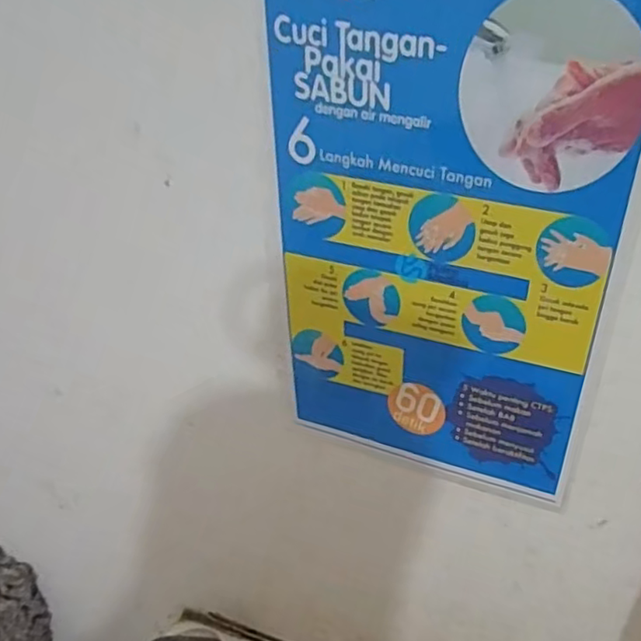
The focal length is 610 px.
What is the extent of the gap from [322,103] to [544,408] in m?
0.21

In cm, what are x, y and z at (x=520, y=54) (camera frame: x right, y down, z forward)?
(9.1, -11.8, 27.3)

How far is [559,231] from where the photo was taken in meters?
0.30

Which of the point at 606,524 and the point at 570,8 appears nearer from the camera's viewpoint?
the point at 570,8

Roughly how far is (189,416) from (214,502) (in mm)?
108

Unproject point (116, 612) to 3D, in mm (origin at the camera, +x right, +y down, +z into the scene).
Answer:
(-240, 351, 750)

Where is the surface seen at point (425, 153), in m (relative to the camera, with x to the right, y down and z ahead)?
(0.055, -0.084, 0.313)

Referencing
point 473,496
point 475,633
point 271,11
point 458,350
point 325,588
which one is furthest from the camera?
point 325,588

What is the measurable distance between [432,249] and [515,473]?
0.16 m

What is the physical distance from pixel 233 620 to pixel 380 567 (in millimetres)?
231

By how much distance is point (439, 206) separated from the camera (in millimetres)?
322

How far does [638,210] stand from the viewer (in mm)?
275

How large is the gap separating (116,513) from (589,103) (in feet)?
1.86

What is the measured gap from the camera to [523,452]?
1.199 ft

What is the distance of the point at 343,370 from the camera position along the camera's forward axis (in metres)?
0.40

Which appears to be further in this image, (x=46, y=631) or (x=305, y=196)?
(x=46, y=631)

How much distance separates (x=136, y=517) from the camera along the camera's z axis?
0.61 metres

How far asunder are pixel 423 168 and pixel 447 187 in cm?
1.6

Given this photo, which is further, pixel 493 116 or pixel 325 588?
pixel 325 588

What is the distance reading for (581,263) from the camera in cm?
29.7

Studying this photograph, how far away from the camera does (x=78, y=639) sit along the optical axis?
85.0cm

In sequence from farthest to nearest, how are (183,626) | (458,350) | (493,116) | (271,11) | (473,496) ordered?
(183,626)
(473,496)
(458,350)
(271,11)
(493,116)

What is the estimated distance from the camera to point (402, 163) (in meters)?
0.32
